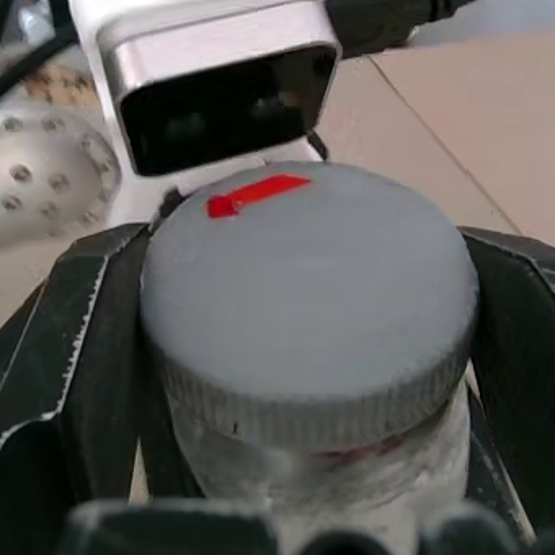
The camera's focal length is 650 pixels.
[request] How wide is the grey ribbed lid at 310,315 where the fingers would close on it?
[reply] 0.043 metres
